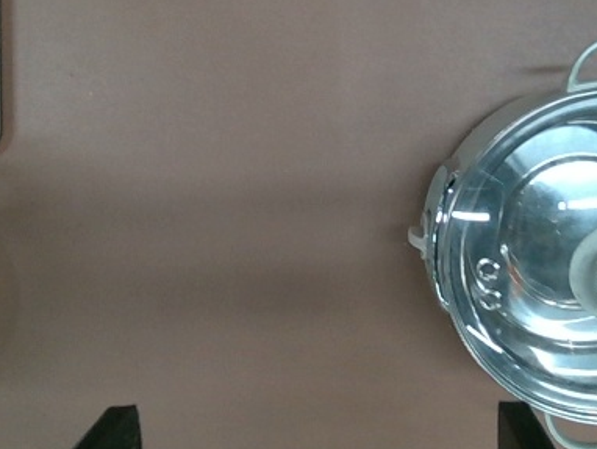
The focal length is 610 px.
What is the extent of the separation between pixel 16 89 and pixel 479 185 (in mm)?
460

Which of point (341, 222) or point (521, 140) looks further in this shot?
point (341, 222)

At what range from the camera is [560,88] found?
1.667 feet

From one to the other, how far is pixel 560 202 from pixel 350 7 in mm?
252

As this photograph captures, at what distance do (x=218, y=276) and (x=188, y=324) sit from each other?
60 millimetres

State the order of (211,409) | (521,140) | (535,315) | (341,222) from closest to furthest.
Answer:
(521,140) < (535,315) < (341,222) < (211,409)

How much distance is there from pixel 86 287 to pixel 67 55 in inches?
9.01

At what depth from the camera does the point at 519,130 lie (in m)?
0.403

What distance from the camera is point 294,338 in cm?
60.1

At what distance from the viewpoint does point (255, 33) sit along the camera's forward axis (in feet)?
1.824

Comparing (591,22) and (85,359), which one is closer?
(591,22)

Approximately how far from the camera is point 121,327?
63.7 centimetres

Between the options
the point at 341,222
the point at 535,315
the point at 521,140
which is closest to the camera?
the point at 521,140

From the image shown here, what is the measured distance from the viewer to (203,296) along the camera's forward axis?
2.009ft

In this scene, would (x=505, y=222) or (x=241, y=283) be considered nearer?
(x=505, y=222)

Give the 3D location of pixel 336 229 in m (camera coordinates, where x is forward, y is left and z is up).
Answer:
(0.573, -0.037, -0.004)

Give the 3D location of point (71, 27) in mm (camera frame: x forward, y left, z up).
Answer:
(592, 216, 189)

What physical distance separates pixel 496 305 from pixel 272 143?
10.09 inches

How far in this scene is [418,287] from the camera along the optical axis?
567 mm

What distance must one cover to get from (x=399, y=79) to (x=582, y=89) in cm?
18.0

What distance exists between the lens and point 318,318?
592 millimetres

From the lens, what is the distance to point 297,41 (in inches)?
21.62

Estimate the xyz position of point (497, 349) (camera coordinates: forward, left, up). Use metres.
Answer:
(0.434, -0.146, -0.091)
